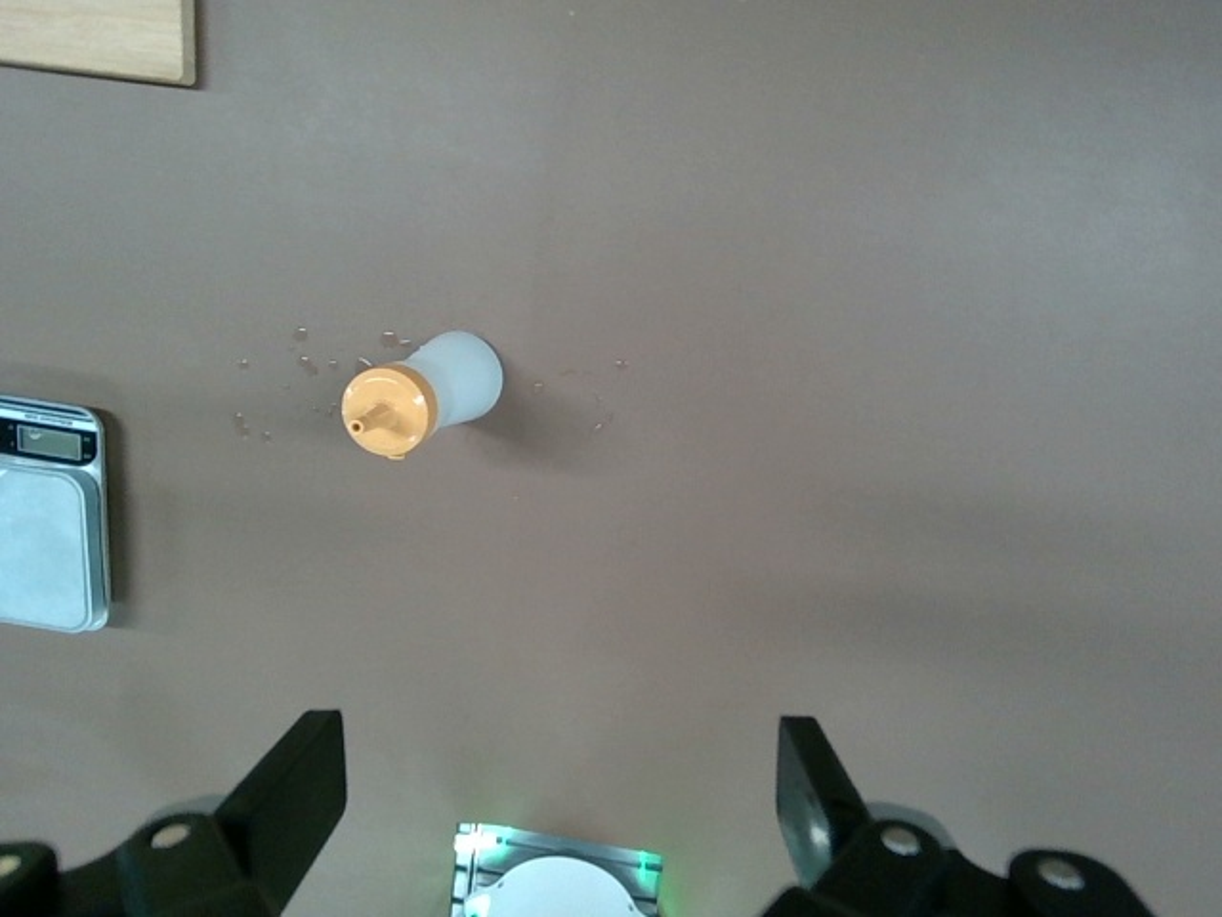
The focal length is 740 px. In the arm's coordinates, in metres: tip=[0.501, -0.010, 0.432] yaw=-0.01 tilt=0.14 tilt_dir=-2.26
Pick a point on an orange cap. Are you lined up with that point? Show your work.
Orange cap: at (388, 400)
Going straight down, the gripper lands at: (645, 414)
Gap right in the image ≈ -0.145 m
Gap up in the image ≈ 0.036 m
Image right, in the arm's axes = (cos(yaw), sin(yaw)) = (cos(-0.01), sin(-0.01)) = (1.000, -0.010)
Image up, in the arm's axes = (-sin(yaw), cos(yaw)) = (0.010, 1.000)
Move = gap right × image right + gap up × image up = -0.145 × (1.000, -0.010) + 0.036 × (0.010, 1.000) = (-0.145, 0.037) m
Target = tip + move = (0.501, -0.010) + (-0.145, 0.037) = (0.356, 0.027) m
Distance to move = √((-0.145)² + 0.037²) = 0.150 m
Lined up (within 0.02 m)? 0.150 ≥ 0.02, so no
